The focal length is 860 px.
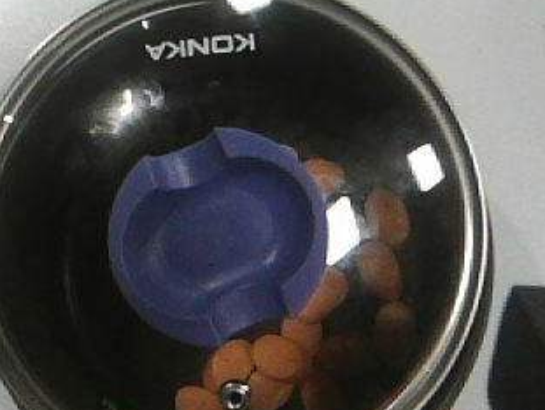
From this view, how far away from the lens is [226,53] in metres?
0.289

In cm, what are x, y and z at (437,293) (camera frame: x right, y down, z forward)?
(5.2, 2.8, 28.1)

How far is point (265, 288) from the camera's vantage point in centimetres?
24.0

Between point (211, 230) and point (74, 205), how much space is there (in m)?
0.080

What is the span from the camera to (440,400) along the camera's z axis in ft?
0.925

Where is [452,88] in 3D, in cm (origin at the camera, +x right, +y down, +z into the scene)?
(7.9, -5.1, 37.9)

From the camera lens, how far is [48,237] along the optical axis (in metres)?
0.297

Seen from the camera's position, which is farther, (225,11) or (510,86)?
(510,86)

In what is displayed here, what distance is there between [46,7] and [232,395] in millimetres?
200

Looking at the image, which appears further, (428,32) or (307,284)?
(428,32)

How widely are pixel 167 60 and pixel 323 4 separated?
56 mm

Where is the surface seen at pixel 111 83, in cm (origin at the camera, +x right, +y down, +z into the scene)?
(-5.5, -4.2, 29.1)

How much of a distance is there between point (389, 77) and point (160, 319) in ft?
0.360

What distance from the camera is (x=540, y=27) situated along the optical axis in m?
0.381

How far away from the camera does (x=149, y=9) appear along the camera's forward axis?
28.9 cm

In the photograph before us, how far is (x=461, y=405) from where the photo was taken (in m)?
0.366

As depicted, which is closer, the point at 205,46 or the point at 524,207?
the point at 205,46

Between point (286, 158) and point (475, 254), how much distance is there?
0.080 m

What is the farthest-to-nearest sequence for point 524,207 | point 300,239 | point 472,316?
point 524,207, point 472,316, point 300,239

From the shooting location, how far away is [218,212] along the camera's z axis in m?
0.238

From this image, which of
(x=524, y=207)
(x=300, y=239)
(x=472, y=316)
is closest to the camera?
(x=300, y=239)

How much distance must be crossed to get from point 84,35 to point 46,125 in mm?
33

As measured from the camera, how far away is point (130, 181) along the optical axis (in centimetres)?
24.2
